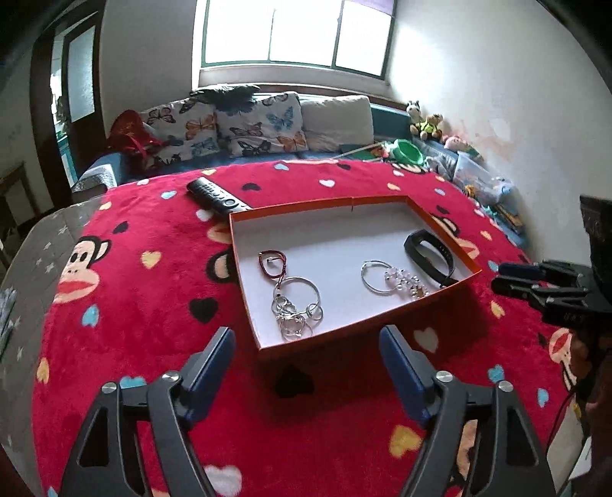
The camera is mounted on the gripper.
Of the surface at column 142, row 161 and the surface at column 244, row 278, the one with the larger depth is the surface at column 142, row 161.
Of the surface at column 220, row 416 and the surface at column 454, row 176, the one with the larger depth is the surface at column 454, row 176.
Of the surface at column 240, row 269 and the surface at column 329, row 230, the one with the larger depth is the surface at column 329, row 230.
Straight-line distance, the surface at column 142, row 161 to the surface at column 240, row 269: 137 cm.
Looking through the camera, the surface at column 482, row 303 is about 26 cm away.
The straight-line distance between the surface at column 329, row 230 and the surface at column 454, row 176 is 168 cm.
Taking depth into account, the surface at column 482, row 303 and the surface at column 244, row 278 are 32 cm apart.
